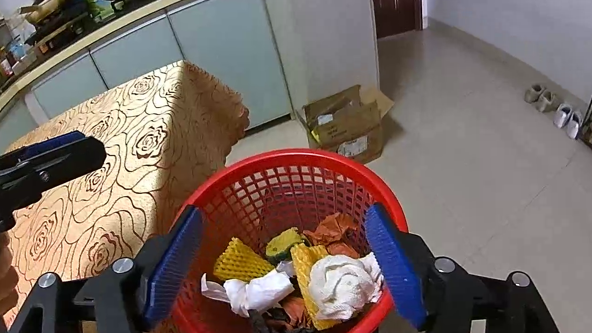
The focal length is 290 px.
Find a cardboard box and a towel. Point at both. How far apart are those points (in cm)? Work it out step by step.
Cardboard box: pixel (344, 123), depth ≈ 100.2 cm
Towel: pixel (344, 284), depth ≈ 17.0 cm
Difference in the image plane ≈ 23.0 cm
Depth difference = 100.2 − 17.0 = 83.2 cm
Distance = √(difference in the image plane² + depth difference²) = √(23.0² + 83.2²) = 86.3 cm
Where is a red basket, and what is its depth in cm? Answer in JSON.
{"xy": [272, 192], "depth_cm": 30.9}
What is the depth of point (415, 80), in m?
1.481
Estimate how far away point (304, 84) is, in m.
1.052
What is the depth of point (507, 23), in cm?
126.7
